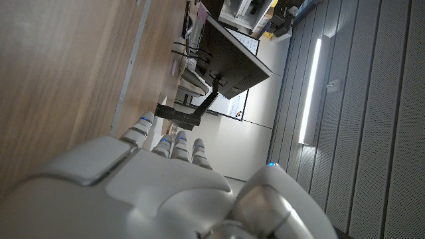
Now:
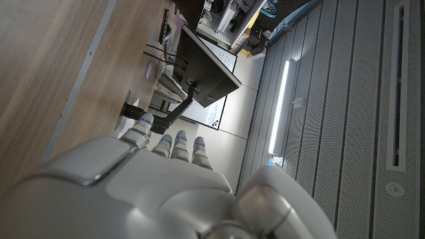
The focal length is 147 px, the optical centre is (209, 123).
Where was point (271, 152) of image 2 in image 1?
[302, 142]
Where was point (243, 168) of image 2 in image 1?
[269, 158]
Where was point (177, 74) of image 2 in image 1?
[201, 68]
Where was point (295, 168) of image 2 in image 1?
[330, 160]
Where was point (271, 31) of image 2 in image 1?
[298, 7]
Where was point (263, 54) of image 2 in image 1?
[289, 35]
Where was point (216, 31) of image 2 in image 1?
[235, 16]
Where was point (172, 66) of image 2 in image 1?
[194, 60]
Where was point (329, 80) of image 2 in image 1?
[374, 56]
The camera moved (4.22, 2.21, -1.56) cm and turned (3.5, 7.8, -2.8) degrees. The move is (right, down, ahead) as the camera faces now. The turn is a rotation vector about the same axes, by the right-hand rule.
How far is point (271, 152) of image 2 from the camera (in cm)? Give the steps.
In image 1: (302, 142)
Lens distortion: small
With the camera's turn undone = (302, 142) rotated by (-3.5, -7.8, 2.8) degrees = (276, 153)
Disparity in x = 276 − 271 = 5 px, too small to triangulate
Depth ≈ 181.5 cm
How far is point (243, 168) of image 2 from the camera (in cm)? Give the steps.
In image 1: (269, 158)
Lens distortion: small
With the camera's turn undone = (269, 158) rotated by (-3.5, -7.8, 2.8) degrees = (246, 168)
Disparity in x = 246 − 243 = 3 px, too small to triangulate
Depth ≈ 246.4 cm
